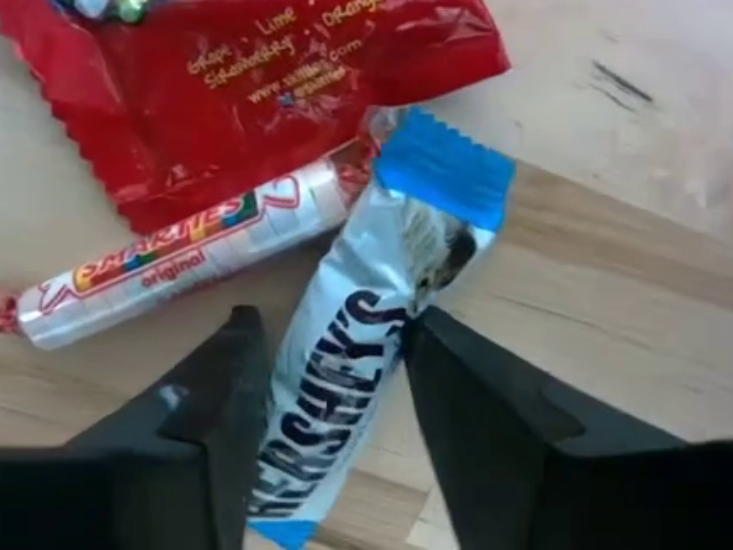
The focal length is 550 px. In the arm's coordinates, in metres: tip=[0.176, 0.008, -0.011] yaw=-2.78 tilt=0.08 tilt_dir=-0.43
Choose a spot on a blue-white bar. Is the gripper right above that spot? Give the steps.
Blue-white bar: pixel (342, 371)
Where the gripper would land: (350, 336)
Gap right in the picture ≈ -0.002 m
Gap up in the picture ≈ 0.002 m
Picture right, in the arm's axes = (cos(yaw), sin(yaw)) = (cos(-2.78), sin(-2.78)) = (-0.935, -0.354)
Picture up, in the arm's axes = (-sin(yaw), cos(yaw)) = (0.354, -0.935)
Move = gap right × picture right + gap up × picture up = -0.002 × (-0.935, -0.354) + 0.002 × (0.354, -0.935) = (0.003, -0.001) m
New position = tip + move = (0.176, 0.008) + (0.003, -0.001) = (0.179, 0.007) m
Length of the move = √(0.003² + (-0.001)²) = 0.003 m
Lined up (within 0.02 m)? 0.003 < 0.02, so yes
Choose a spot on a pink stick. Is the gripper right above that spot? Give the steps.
Pink stick: pixel (190, 254)
Where the gripper would land: (350, 336)
Gap right in the picture ≈ -0.029 m
Gap up in the picture ≈ 0.020 m
Picture right, in the arm's axes = (cos(yaw), sin(yaw)) = (cos(-2.78), sin(-2.78)) = (-0.935, -0.354)
Picture up, in the arm's axes = (-sin(yaw), cos(yaw)) = (0.354, -0.935)
Move = gap right × picture right + gap up × picture up = -0.029 × (-0.935, -0.354) + 0.020 × (0.354, -0.935) = (0.034, -0.008) m
New position = tip + move = (0.176, 0.008) + (0.034, -0.008) = (0.210, 0.000) m
Length of the move = √(0.034² + (-0.008)²) = 0.035 m
Lined up (within 0.02 m)? 0.035 ≥ 0.02, so no
